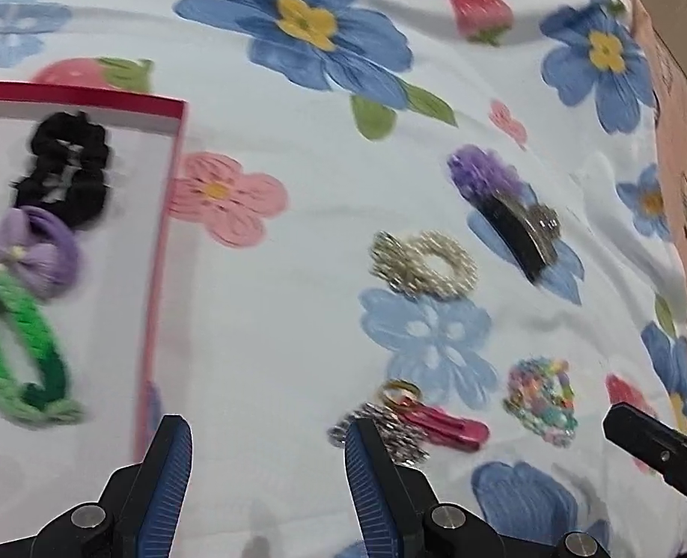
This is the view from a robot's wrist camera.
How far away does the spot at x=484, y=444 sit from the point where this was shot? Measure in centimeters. 25.5cm
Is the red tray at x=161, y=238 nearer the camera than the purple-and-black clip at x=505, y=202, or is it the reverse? the red tray
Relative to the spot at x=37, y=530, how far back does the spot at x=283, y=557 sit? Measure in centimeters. 3.6cm
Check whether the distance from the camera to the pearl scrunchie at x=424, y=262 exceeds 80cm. nope
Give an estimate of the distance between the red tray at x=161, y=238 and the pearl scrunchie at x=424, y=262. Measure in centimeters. 17.7cm
